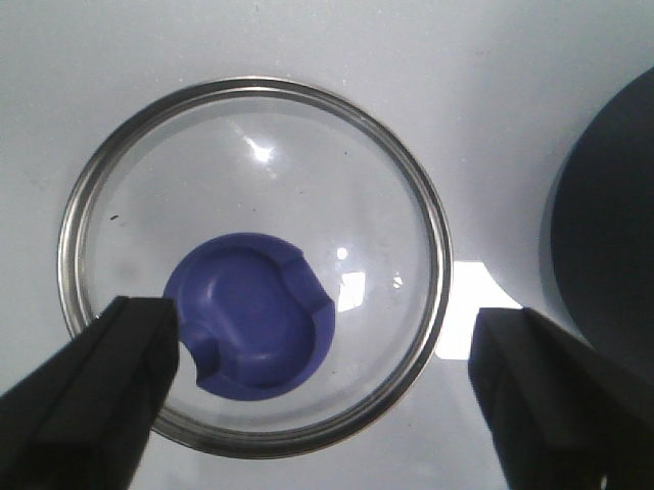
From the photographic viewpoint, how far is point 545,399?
0.082 meters

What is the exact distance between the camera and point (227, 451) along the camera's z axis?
23.1 centimetres

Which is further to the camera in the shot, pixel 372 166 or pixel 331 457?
pixel 331 457

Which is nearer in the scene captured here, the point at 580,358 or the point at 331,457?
the point at 580,358

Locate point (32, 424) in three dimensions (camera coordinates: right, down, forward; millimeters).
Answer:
(-41, 28, 71)

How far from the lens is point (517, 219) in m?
0.228

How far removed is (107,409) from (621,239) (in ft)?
0.641

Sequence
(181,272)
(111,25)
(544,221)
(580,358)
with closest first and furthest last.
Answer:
(580,358), (181,272), (111,25), (544,221)

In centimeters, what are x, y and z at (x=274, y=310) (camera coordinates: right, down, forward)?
(-1.9, 3.1, 17.8)

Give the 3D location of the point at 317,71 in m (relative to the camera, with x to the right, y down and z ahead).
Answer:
(-0.004, -0.064, 0.213)

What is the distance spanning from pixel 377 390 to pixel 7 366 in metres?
0.167

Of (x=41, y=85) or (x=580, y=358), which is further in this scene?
(x=41, y=85)

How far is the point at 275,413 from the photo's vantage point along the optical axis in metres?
0.238

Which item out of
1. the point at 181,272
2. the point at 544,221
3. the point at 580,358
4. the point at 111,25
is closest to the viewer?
the point at 580,358

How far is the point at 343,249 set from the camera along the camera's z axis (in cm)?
22.6

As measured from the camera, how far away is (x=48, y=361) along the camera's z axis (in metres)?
0.084

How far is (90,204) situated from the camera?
0.216 m

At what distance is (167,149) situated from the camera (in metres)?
0.215

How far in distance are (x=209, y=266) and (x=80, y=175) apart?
0.085 m

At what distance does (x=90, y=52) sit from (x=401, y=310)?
17.3cm

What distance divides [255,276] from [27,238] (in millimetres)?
113

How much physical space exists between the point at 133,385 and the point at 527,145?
19.4 centimetres

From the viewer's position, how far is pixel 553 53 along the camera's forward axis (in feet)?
0.713
